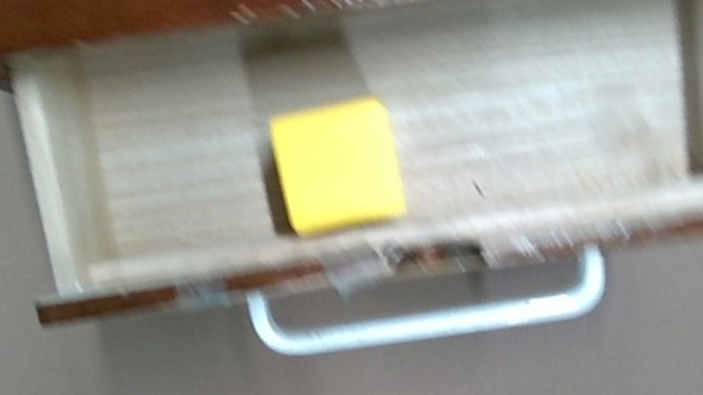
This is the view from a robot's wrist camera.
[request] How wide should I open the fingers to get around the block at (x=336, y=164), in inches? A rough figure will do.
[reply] approximately 2 inches
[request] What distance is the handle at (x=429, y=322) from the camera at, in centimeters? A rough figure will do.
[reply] approximately 35 centimeters
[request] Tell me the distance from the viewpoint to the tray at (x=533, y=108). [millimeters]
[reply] approximately 335 millimeters
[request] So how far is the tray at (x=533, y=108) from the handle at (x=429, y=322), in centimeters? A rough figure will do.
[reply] approximately 12 centimeters
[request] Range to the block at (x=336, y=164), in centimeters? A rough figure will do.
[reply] approximately 29 centimeters
